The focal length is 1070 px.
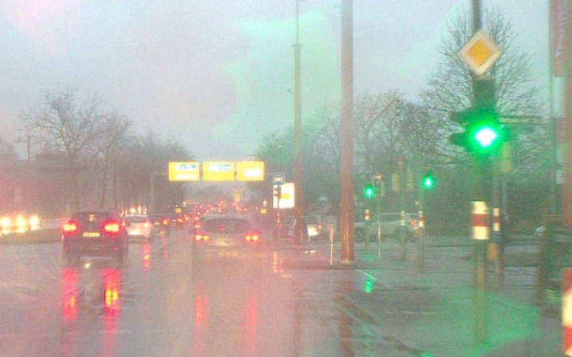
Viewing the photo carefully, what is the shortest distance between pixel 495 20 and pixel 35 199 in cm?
4087

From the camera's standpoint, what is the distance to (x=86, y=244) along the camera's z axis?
104 ft

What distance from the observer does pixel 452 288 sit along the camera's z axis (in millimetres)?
9700

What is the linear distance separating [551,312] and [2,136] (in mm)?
36424

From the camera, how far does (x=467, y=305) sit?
966cm

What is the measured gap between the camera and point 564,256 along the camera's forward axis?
9619 millimetres

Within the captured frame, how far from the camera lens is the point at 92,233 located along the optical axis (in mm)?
31597

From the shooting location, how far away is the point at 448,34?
1312cm

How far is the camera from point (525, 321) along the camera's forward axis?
31.4ft

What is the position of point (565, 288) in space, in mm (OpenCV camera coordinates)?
(2481, 936, 9555)

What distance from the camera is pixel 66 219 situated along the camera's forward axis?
31.5 metres

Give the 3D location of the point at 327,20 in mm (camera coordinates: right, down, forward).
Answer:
(495, -1817, 12910)

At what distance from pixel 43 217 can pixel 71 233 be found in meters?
20.3

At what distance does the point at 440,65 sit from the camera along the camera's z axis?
13.2 m

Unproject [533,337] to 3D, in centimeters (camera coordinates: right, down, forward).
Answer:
(220, 135, 953)

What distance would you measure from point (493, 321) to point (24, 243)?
43457 millimetres
